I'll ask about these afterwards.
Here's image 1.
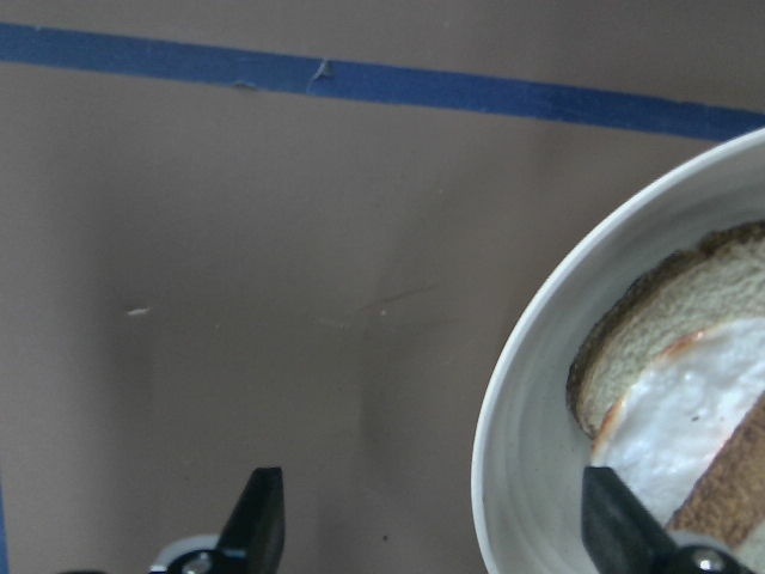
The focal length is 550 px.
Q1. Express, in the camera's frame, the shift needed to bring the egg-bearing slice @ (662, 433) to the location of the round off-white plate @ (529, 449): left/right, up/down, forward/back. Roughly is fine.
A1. Left by 3 cm, then down by 1 cm, then forward by 2 cm.

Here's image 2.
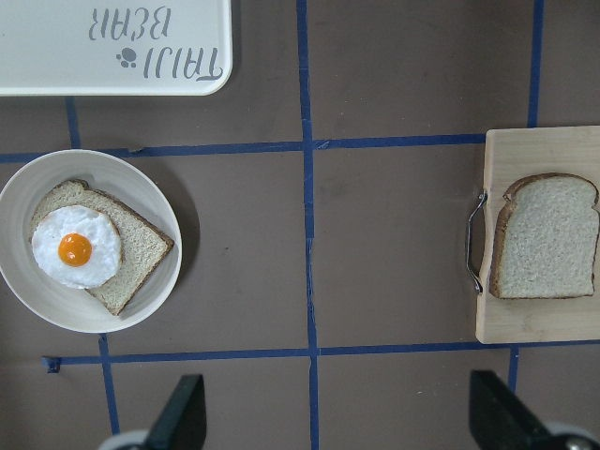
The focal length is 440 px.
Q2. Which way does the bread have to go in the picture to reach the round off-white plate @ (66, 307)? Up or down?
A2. Down.

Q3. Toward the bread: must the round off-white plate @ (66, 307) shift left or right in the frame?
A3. Right.

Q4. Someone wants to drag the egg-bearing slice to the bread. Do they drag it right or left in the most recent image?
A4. Right.

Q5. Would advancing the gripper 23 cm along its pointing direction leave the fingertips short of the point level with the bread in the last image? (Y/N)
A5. Y.

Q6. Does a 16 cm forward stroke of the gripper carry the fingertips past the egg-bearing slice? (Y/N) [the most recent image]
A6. N.

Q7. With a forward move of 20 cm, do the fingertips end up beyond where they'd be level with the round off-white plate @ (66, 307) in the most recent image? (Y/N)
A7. N.

